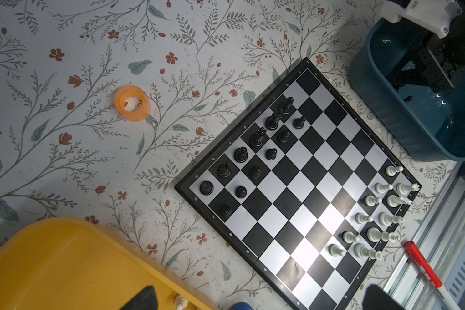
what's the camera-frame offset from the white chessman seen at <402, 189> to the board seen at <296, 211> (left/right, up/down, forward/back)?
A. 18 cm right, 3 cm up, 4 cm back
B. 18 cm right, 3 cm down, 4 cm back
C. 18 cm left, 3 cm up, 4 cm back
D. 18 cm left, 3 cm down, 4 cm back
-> D. 18 cm left, 3 cm down, 4 cm back
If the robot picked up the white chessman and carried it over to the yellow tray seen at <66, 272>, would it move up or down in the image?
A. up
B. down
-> B. down
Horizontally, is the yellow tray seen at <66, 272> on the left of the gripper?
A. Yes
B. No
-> A. Yes
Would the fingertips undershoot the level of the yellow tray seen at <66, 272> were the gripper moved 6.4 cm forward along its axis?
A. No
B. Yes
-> B. Yes
